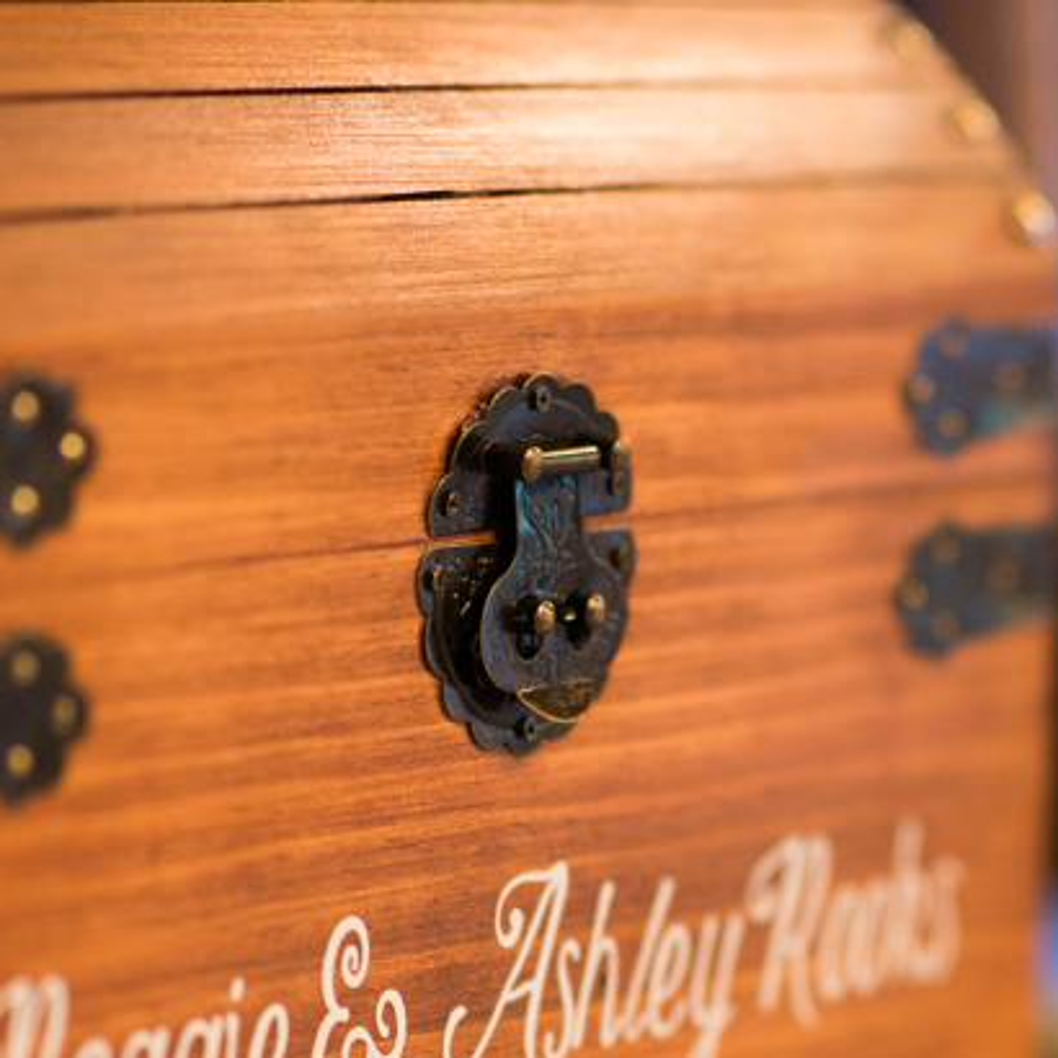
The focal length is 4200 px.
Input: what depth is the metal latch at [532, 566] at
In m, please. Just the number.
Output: 0.586
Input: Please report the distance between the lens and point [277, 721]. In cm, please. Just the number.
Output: 55.7
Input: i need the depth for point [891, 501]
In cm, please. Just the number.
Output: 65.1
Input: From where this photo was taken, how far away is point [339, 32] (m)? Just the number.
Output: 0.578
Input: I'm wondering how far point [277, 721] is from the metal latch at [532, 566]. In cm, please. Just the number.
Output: 4.9
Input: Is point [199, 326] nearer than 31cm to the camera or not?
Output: No.
